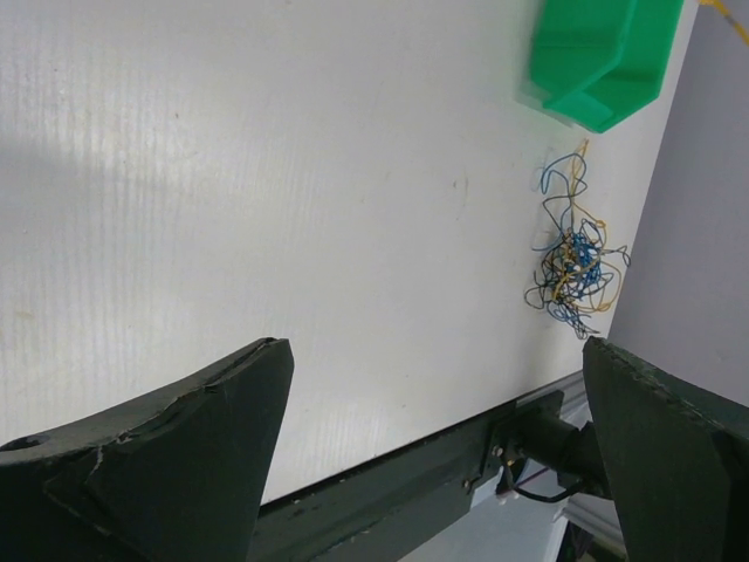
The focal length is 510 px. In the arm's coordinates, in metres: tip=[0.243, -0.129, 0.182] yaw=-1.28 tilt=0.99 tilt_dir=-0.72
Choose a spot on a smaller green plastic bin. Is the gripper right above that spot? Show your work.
Smaller green plastic bin: pixel (603, 40)
Where the gripper would land: (169, 241)
Gap right in the picture: about 0.317 m
Gap up in the picture: about 0.095 m
Picture right, in the arm's axes = (cos(yaw), sin(yaw)) = (cos(-1.28), sin(-1.28)) = (0.287, -0.958)
Picture up, in the arm's axes = (-sin(yaw), cos(yaw)) = (0.958, 0.287)
Move = gap right * picture right + gap up * picture up = 0.317 * (0.287, -0.958) + 0.095 * (0.958, 0.287) = (0.182, -0.276) m
New position = tip + move = (0.243, -0.129) + (0.182, -0.276) = (0.425, -0.405) m
Distance to move = sqrt(0.182^2 + (-0.276)^2) = 0.331 m
Lined up (within 0.02 m)? 0.331 >= 0.02, so no
